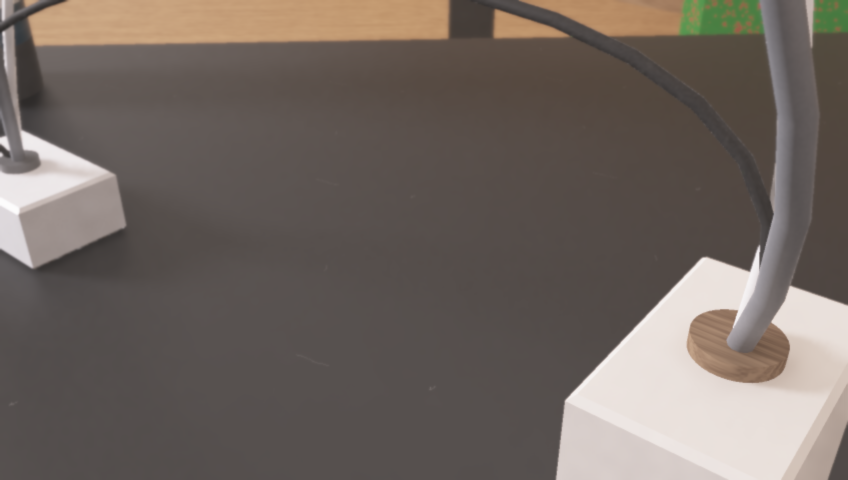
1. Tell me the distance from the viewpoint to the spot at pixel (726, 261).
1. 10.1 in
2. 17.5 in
2.
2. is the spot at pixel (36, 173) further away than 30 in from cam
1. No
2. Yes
1.
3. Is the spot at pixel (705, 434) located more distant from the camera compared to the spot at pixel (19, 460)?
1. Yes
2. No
2.
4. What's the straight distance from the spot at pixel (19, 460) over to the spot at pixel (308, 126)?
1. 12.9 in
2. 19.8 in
1.
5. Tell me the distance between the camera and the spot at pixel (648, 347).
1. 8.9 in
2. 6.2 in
1.
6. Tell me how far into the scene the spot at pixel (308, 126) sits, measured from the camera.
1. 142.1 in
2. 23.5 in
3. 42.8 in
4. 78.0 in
2.
